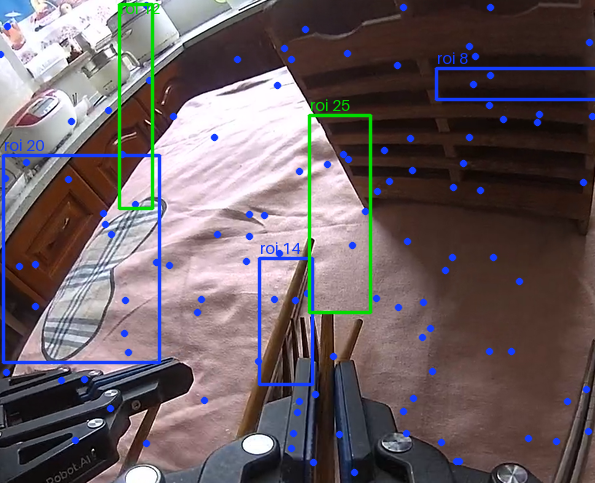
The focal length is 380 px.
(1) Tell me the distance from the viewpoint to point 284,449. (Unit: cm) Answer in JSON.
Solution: {"estimate_cm": 7.3}
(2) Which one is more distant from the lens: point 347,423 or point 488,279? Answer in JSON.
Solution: {"estimate": "point 488,279"}
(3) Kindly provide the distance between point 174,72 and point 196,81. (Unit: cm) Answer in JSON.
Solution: {"estimate_cm": 11.7}
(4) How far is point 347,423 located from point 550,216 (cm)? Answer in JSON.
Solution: {"estimate_cm": 16.1}
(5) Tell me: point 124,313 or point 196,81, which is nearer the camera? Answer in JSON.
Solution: {"estimate": "point 124,313"}
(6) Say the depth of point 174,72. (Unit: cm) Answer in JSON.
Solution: {"estimate_cm": 135.1}
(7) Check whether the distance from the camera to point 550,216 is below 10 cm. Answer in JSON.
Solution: {"estimate": false}
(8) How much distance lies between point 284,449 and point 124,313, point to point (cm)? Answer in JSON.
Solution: {"estimate_cm": 25.2}
